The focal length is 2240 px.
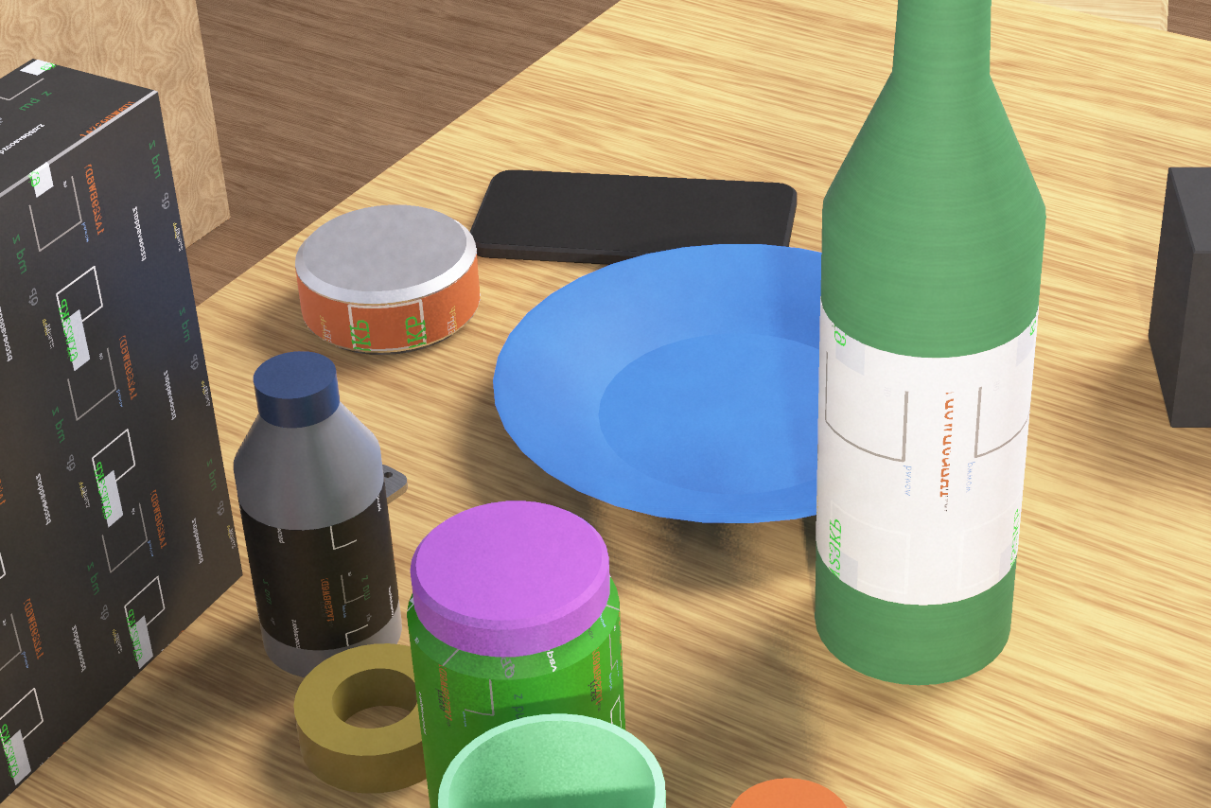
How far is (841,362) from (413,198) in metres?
0.426

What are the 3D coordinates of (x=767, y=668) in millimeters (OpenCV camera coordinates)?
(62, 101, 857)

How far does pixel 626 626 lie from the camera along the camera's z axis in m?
0.880

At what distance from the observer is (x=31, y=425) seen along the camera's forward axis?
0.773 metres

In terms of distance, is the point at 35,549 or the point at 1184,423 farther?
the point at 1184,423

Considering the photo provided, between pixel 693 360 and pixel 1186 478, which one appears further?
pixel 693 360

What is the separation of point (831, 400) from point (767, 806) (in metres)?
0.272

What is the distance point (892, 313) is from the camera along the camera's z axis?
0.753 meters

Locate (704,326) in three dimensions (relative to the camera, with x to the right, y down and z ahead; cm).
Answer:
(4.6, -3.6, 103.8)

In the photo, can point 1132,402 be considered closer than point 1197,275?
No

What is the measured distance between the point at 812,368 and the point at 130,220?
34.5cm

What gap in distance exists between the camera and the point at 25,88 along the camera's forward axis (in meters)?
0.789

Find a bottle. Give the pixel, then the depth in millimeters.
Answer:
[314,518], 817 millimeters

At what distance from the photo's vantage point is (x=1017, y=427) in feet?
2.607

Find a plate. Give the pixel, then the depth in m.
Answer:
(675, 383), 1.005 m

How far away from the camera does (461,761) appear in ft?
2.180

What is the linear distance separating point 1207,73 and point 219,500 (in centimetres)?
63.3

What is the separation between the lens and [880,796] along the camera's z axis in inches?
31.53

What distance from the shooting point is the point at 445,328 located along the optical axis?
1040 mm
